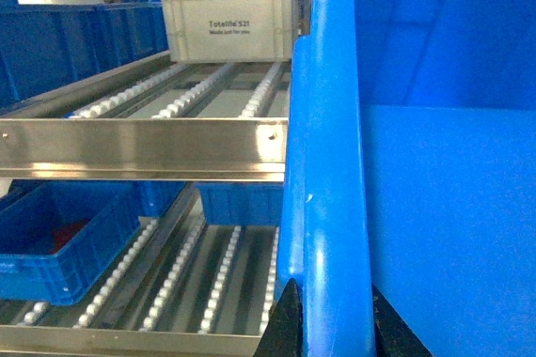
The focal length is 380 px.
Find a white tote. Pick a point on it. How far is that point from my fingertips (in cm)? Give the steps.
Where the fingertips would meet: pixel (324, 291), depth ≈ 10.0 cm
White tote: pixel (228, 18), depth ≈ 114.1 cm
Forward = object depth - fingertip depth = 114.1 - 10.0 = 104.1 cm
Right of the fingertips ≈ -19.7 cm
Down from the fingertips ≈ -58.9 cm
Total distance = sqrt(forward^2 + right^2 + down^2) = sqrt(104.1^2 + (-19.7)^2 + (-58.9)^2) = 121.2 cm
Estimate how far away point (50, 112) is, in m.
0.729
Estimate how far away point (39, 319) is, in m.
1.002
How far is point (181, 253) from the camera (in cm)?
123.7
